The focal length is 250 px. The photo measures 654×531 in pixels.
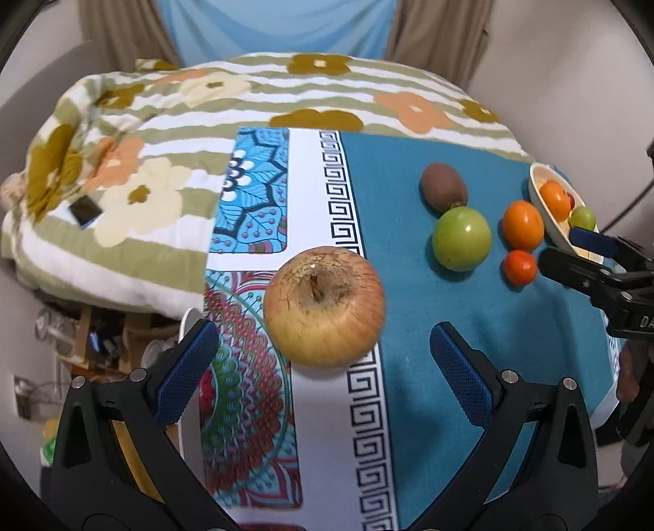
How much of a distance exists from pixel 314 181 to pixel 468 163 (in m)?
0.228

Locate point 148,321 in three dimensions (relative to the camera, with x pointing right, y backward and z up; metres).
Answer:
(-0.507, -0.571, -0.205)

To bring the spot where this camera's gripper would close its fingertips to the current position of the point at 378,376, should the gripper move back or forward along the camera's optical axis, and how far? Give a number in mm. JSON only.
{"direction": "forward", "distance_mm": 29}

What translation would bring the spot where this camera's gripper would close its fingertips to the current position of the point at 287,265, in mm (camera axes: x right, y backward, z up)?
(-21, -9, 26)

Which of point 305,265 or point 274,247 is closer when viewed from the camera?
point 305,265

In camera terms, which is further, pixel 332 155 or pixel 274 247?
pixel 332 155

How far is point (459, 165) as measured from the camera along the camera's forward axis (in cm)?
29.5

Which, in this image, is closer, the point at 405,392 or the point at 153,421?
the point at 153,421

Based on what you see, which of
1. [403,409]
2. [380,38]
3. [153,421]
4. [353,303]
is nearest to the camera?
[153,421]

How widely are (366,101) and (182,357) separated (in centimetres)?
82.8

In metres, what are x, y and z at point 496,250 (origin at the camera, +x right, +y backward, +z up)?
(0.185, -0.227, 0.000)

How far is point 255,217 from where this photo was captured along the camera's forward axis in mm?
214

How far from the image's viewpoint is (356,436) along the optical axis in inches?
5.32

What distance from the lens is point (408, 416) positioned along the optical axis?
0.473 ft

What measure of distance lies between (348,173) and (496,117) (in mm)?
1022

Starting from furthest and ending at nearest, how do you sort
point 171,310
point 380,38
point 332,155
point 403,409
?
point 380,38
point 171,310
point 332,155
point 403,409

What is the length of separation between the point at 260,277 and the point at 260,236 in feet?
0.121

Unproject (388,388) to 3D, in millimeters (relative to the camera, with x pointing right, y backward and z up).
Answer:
(44, -155, -98)

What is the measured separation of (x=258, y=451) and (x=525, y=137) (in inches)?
53.35

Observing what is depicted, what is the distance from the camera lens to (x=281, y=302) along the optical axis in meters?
0.126

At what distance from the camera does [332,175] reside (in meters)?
0.253

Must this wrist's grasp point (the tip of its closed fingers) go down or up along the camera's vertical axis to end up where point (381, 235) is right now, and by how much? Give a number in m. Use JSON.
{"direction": "up", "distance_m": 0.048}

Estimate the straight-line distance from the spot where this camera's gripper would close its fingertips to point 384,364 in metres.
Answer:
0.071

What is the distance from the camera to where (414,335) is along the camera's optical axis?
0.176 meters

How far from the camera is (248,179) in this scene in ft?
0.778

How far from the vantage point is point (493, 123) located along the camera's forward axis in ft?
2.473

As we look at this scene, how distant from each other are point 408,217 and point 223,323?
0.190 m
